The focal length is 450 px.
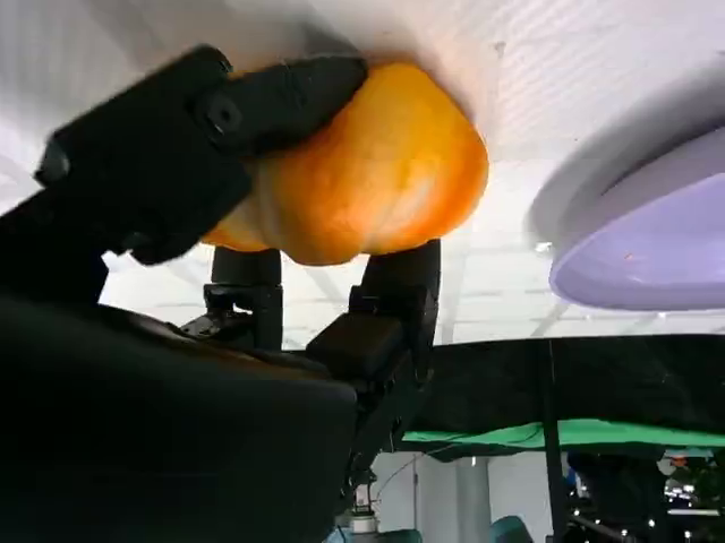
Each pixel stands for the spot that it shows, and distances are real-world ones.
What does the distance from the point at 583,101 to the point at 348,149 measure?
0.083 meters

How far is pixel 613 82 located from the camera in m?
0.123

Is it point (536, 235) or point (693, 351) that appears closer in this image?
point (536, 235)

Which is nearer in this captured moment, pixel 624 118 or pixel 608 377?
pixel 624 118

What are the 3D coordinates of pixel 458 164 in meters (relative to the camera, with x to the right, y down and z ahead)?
(0.024, -0.029, 0.114)

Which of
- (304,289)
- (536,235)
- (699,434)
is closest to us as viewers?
(536,235)

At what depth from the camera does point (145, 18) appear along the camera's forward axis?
4.11 inches

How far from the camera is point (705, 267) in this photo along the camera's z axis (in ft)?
0.805

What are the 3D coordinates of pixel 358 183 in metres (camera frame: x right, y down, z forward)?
(-0.001, -0.020, 0.094)

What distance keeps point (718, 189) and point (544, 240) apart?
0.073m

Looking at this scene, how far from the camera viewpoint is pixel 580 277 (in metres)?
0.224

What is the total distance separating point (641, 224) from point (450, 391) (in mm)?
622

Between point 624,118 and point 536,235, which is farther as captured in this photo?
point 536,235

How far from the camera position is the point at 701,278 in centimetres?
25.1

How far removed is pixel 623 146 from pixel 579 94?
0.121 ft

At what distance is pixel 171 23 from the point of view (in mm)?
105

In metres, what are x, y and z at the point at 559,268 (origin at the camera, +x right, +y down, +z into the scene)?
(0.081, -0.003, 0.183)

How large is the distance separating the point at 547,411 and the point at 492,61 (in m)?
0.720

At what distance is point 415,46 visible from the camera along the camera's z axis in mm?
112

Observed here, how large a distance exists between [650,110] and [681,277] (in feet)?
0.519

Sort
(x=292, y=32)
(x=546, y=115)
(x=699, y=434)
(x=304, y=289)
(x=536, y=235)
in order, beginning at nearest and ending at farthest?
(x=292, y=32) → (x=546, y=115) → (x=536, y=235) → (x=304, y=289) → (x=699, y=434)

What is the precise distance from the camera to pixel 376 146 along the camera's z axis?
0.095m

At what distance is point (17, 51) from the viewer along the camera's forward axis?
0.375ft
